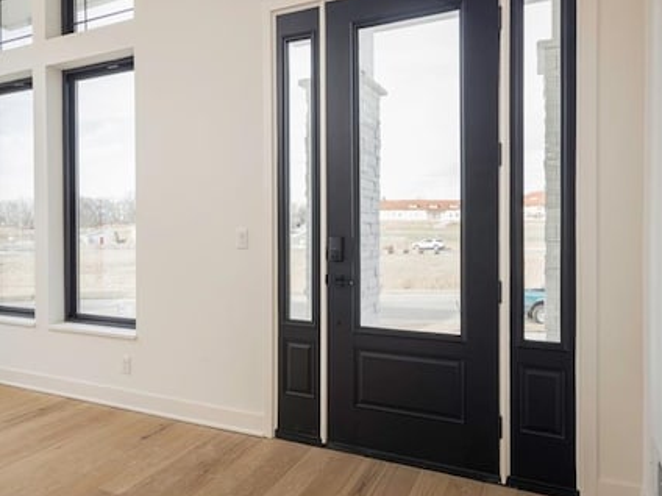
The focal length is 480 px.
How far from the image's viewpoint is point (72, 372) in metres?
3.65

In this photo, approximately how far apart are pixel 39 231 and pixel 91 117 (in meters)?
0.97

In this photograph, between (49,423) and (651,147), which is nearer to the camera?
(651,147)

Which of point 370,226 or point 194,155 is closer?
point 370,226

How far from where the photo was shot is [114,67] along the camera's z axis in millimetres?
3599

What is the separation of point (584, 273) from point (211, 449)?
2179mm

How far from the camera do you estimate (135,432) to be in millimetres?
2999

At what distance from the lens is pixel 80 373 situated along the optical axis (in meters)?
3.62

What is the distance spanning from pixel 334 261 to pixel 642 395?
1.57 meters

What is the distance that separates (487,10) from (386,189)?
1006mm

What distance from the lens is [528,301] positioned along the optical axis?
2246 mm

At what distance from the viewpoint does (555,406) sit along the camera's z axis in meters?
2.19

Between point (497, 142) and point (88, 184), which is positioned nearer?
point (497, 142)

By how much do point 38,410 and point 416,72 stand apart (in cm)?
333

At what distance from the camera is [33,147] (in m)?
3.84

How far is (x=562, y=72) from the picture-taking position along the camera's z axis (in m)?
2.11

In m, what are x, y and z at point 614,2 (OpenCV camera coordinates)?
(1.24, -1.08, 2.00)

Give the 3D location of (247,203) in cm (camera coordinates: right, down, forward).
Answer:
(-50, -27, 291)

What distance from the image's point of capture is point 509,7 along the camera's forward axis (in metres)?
2.20

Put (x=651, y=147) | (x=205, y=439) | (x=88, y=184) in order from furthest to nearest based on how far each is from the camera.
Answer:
(x=88, y=184) → (x=205, y=439) → (x=651, y=147)

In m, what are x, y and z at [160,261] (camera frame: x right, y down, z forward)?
(-1.14, 0.08, 3.23)

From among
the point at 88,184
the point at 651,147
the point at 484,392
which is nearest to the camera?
the point at 651,147

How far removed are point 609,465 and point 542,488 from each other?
32cm
